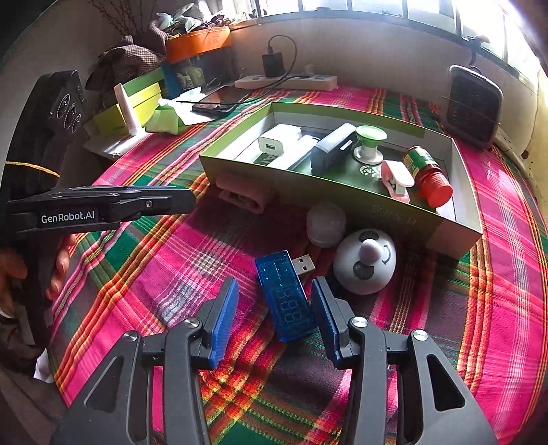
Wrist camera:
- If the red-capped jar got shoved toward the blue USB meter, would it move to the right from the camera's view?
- no
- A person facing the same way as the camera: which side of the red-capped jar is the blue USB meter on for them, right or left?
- left
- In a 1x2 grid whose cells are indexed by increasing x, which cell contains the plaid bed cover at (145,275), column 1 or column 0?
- column 0
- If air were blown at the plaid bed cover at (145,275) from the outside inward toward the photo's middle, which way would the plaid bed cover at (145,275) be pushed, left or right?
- right
